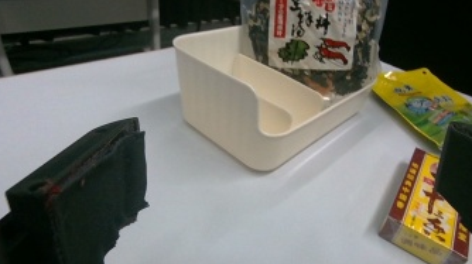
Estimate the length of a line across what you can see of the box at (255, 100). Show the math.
Actual span ~ 17.3 cm
Edge pixels: (179, 70), (329, 131)
Span in pixels = sqrt((329 - 179)**2 + (131 - 70)**2) = 162 px
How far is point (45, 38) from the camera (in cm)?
180.3
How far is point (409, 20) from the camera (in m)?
0.787
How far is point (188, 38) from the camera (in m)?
0.310
